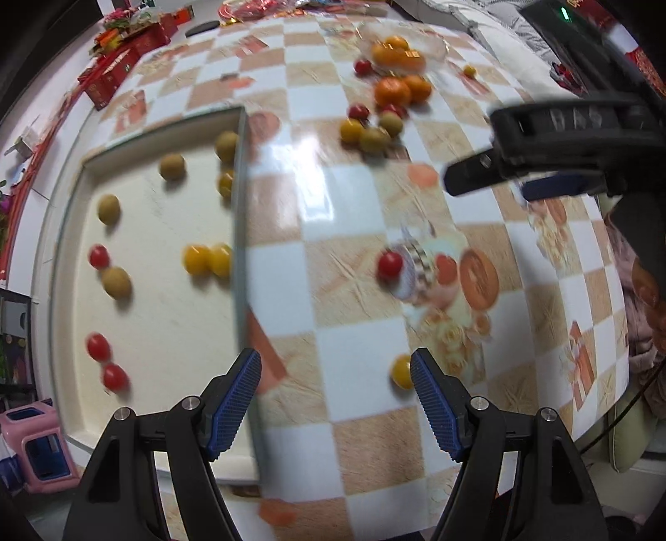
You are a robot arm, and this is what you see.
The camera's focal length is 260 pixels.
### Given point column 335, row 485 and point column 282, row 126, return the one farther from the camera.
point column 282, row 126

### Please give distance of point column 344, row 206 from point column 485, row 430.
approximately 0.18 meters

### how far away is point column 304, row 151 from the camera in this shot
approximately 0.21 meters

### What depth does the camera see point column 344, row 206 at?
approximately 0.20 meters

